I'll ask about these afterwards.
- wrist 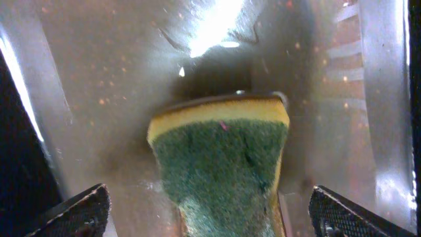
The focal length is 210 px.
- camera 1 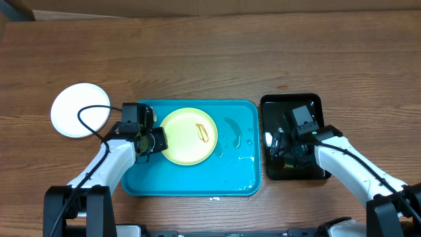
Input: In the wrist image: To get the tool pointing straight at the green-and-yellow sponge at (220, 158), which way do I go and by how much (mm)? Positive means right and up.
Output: (5, 22)
